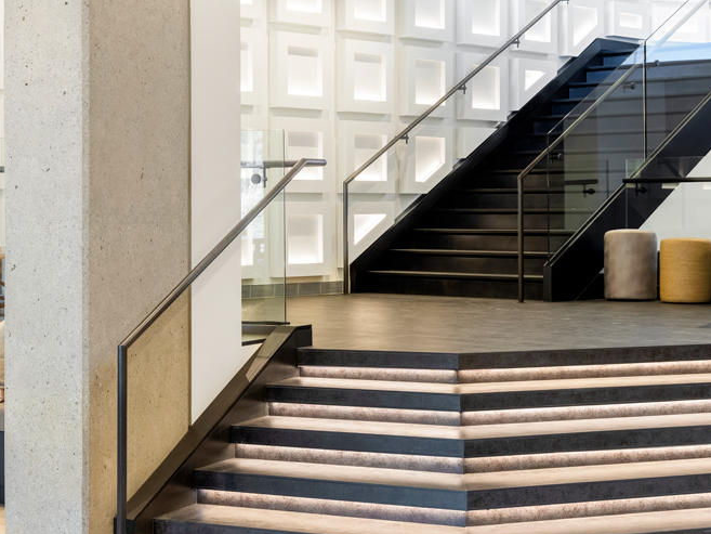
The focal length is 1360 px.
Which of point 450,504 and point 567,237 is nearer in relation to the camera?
point 450,504

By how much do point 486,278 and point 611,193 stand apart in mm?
1181

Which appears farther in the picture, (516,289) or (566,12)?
(566,12)

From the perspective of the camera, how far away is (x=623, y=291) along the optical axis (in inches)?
415

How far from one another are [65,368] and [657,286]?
6.12m

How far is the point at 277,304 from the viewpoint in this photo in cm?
705

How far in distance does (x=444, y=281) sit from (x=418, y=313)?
1.77 metres

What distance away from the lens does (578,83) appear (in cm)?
1280

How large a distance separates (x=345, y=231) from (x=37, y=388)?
17.9 feet

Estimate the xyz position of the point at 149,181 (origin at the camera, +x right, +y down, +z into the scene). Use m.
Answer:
(-0.89, -0.37, 5.91)

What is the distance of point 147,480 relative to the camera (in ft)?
19.7

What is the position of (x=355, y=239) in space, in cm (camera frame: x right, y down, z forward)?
(0, -22, 1100)

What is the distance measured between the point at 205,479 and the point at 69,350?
3.19 feet

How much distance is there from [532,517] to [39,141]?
2571mm

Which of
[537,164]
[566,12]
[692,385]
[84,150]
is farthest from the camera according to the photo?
[566,12]

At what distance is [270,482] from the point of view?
6.05m

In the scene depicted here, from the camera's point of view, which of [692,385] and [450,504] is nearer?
[450,504]

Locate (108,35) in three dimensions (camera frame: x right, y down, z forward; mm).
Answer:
(-1017, -954, 5581)

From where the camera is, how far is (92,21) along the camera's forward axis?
5481 millimetres

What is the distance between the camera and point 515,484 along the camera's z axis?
579cm

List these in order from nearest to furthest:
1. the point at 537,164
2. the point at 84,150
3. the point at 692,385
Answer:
the point at 84,150 → the point at 692,385 → the point at 537,164

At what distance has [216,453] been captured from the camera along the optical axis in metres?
6.35

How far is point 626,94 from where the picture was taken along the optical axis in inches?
432
